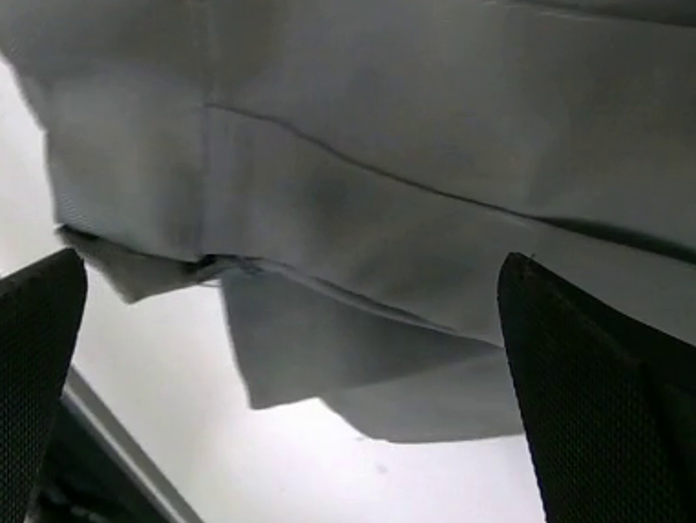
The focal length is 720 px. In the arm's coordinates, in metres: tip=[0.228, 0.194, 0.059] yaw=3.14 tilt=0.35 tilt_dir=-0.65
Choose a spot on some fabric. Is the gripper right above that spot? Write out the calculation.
Fabric: pixel (364, 22)
Spot straight below the gripper: (339, 158)
Gap right in the image ≈ 0.004 m
Gap up in the image ≈ 0.036 m
Image right, in the arm's axes = (cos(yaw), sin(yaw)) = (cos(3.14), sin(3.14)) = (-1.000, 0.002)
Image up, in the arm's axes = (-sin(yaw), cos(yaw)) = (-0.002, -1.000)
Move = gap right · image right + gap up · image up = 0.004 · (-1.000, 0.002) + 0.036 · (-0.002, -1.000) = (-0.004, -0.036) m
New position = tip + move = (0.228, 0.194) + (-0.004, -0.036) = (0.224, 0.158) m
Length of the move = √((-0.004)² + (-0.036)²) = 0.036 m
Lined up (within 0.02 m)? 0.036 ≥ 0.02, so no
